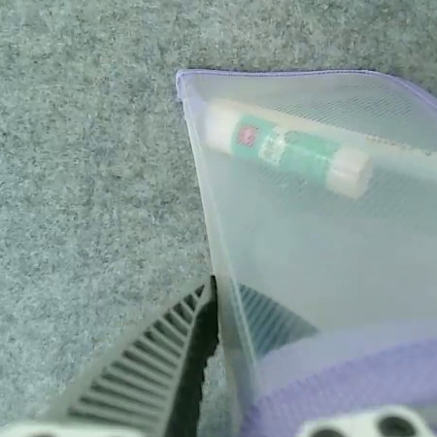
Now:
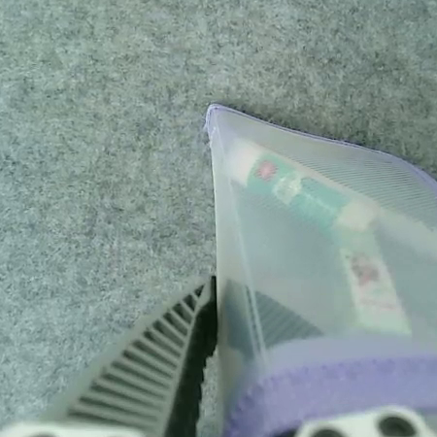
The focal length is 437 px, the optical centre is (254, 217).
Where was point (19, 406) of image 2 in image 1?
[28, 384]
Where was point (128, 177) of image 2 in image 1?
[124, 142]
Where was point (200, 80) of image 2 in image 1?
[193, 35]
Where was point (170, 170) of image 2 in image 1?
[167, 132]
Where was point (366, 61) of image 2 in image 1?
[369, 4]
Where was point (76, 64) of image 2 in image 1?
[61, 26]
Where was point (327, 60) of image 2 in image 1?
[327, 6]
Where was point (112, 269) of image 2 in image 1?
[113, 239]
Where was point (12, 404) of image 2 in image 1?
[20, 383]
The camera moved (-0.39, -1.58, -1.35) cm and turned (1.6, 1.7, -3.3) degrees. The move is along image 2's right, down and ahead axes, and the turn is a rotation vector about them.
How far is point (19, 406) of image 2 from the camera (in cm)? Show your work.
Match in image 1: (28, 384)
Lens distortion: small
With the camera's turn undone = (28, 384) rotated by (-1.6, -1.7, 3.3) degrees = (-1, 387)
Parallax in x = -1 - 19 = -20 px
Pixels from centre = -1 - 254 = -255 px
Depth = (focal length * move right - pixels from centre * move ahead) / parallax = (437 * (-0.39) - (-255) * (-1.35)) / (-20) = (-170.43 - 344.25) / (-20) = -514.68 / (-20) = 25.7 cm
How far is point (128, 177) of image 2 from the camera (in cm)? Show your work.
Match in image 1: (124, 142)
Lens distortion: small
With the camera's turn undone = (124, 142) rotated by (-1.6, -1.7, 3.3) degrees = (115, 146)
Parallax in y = 146 - 177 = -31 px
Pixels from centre = 146 - 217 = -71 px
Depth = (focal length * move down - pixels from centre * move ahead) / parallax = (437 * (-1.58) - (-71) * (-1.35)) / (-31) = (-690.46 - 95.85) / (-31) = -786.31 / (-31) = 25.4 cm
